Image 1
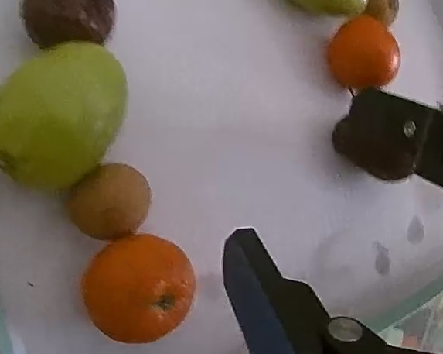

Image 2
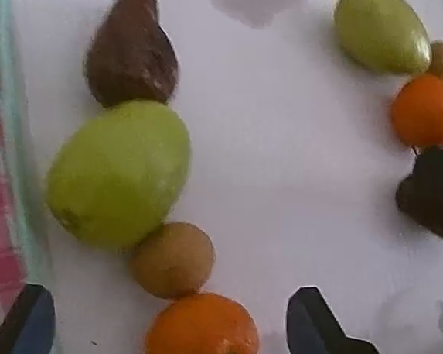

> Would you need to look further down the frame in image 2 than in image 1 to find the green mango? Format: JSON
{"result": "yes"}
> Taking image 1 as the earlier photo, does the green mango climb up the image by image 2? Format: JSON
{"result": "no"}
